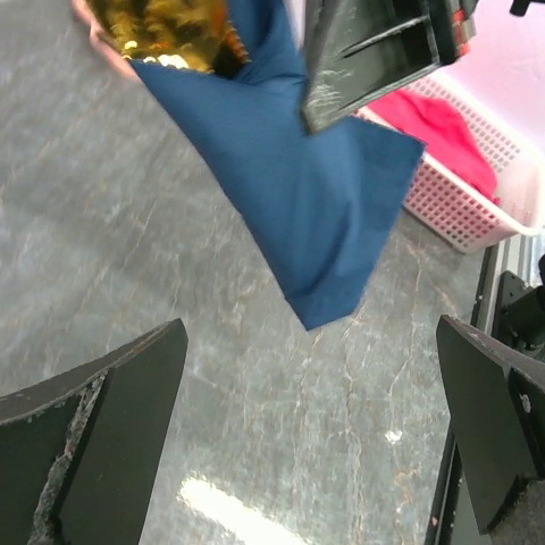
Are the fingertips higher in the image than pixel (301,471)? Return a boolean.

True

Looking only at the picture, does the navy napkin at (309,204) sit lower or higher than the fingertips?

Higher

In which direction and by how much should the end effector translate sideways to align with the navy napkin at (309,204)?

Left by 1 millimeter

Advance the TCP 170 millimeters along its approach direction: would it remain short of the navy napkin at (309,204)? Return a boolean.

False

